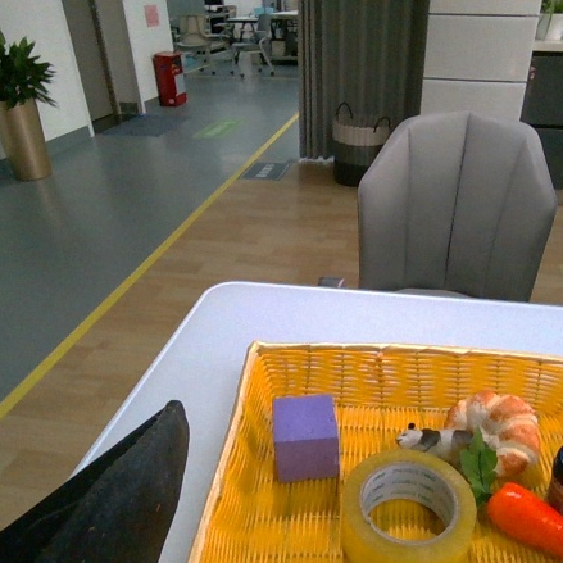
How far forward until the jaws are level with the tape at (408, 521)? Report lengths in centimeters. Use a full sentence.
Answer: Depth-wise, along the approach, the tape at (408, 521) lies in front of the fingers by 22.8 centimeters.
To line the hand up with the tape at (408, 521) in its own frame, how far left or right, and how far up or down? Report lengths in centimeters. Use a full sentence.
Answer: The alignment correction needed for the tape at (408, 521) in the tool frame is 5.2 centimeters to the right and 32.3 centimeters down.
